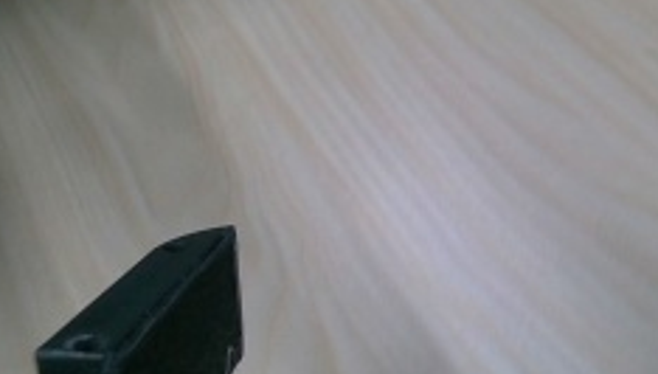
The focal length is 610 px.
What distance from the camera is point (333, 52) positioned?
0.820ft

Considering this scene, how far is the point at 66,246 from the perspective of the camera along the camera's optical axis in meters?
0.211

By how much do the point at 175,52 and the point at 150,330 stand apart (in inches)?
8.21

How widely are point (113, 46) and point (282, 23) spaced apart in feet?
0.228

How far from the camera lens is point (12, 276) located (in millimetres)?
207

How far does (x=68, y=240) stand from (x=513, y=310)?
145 millimetres

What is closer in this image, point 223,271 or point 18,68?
point 223,271

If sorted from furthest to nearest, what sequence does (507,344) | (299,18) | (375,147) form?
(299,18), (375,147), (507,344)

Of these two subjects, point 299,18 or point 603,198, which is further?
point 299,18

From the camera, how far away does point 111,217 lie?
21.6 centimetres

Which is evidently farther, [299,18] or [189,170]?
[299,18]

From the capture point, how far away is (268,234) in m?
0.202

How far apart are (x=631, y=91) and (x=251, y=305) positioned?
0.157 m

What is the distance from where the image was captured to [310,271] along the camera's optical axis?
0.630ft

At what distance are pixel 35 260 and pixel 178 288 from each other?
0.153 metres

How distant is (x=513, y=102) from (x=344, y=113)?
0.206ft

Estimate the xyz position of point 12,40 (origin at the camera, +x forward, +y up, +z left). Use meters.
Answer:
(0.279, 0.061, 0.131)

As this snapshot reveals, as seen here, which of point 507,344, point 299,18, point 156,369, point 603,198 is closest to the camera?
point 156,369

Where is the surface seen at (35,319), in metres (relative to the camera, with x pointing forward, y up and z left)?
(0.196, -0.040, 0.088)

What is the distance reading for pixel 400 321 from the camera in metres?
0.177

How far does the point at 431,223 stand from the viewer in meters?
0.196

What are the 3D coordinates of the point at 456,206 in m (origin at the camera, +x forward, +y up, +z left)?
(0.199, -0.007, -0.043)

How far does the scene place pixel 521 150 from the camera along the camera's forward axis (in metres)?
0.208
